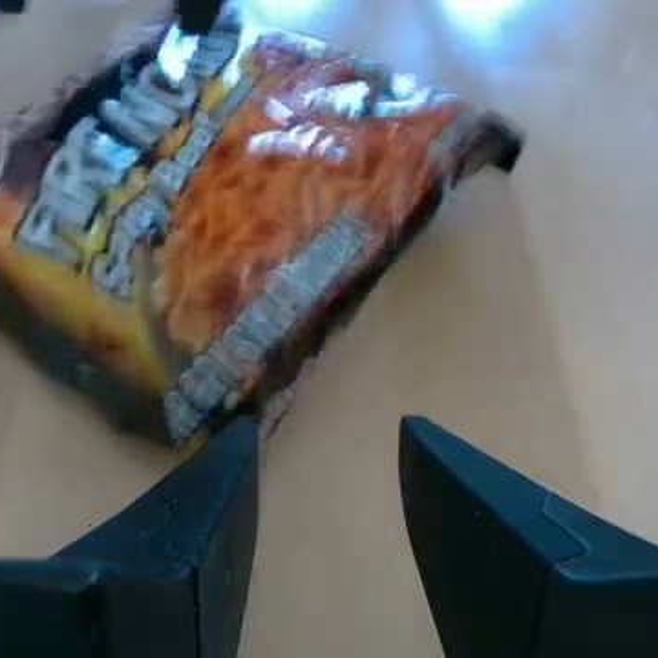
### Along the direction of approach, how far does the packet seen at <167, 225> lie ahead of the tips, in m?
0.037 m

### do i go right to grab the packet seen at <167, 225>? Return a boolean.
False

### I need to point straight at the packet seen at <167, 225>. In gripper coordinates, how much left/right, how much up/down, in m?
Left by 0.034 m, then up by 0.033 m

